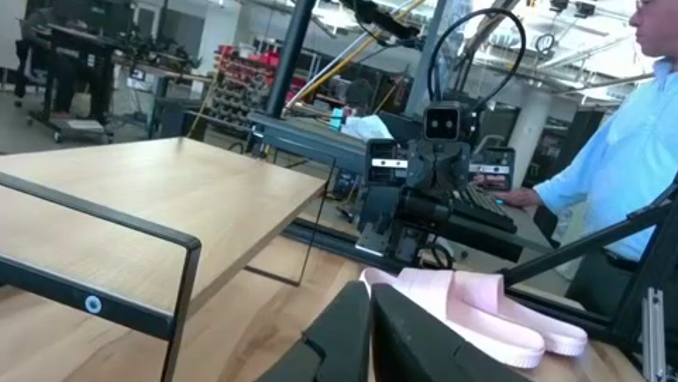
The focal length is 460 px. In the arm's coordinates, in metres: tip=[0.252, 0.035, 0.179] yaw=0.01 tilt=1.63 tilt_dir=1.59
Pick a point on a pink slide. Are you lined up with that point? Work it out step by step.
Pink slide: pixel (510, 343)
Spot straight below the gripper: below the image
Error right in the image: about 0.233 m
Error up in the image: about 0.327 m
Image right, in the arm's axes = (cos(yaw), sin(yaw)) = (cos(0.01), sin(0.01)) = (1.000, 0.010)
Image up, in the arm's axes = (-sin(yaw), cos(yaw)) = (-0.010, 1.000)
Move = error right * image right + error up * image up = 0.233 * (1.000, 0.010) + 0.327 * (-0.010, 1.000) = (0.230, 0.329) m
Target = tip + move = (0.252, 0.035) + (0.230, 0.329) = (0.482, 0.364) m
Length of the move = sqrt(0.230^2 + 0.329^2) = 0.401 m
Lined up (within 0.02 m)? 0.401 >= 0.02, so no
